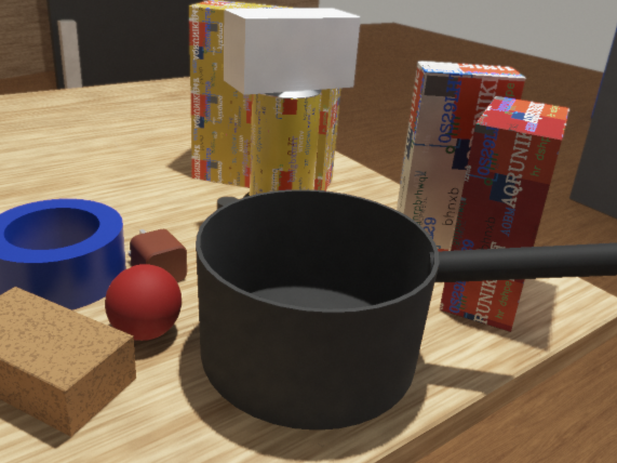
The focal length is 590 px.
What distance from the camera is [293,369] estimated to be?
0.365m

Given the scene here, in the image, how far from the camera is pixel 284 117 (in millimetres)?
533

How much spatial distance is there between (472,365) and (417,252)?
0.096 m

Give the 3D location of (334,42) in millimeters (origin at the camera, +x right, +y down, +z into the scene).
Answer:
(24, -171, 525)

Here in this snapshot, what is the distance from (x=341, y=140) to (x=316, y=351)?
254.1 cm

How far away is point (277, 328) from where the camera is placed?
1.156 feet

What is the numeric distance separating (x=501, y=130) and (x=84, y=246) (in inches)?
13.33

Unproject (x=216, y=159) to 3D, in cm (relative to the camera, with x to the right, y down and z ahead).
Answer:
(-11.1, -8.7, 70.5)

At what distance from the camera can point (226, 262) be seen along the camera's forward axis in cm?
47.4

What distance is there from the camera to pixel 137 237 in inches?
20.39

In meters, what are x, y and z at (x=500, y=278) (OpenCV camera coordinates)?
(0.131, 0.032, 0.405)

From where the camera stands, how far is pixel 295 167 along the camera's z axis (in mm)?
559

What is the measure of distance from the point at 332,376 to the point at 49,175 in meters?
0.496

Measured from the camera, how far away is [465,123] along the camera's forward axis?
0.531 m

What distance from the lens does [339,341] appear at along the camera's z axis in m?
0.355

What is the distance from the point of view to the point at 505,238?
0.464 meters
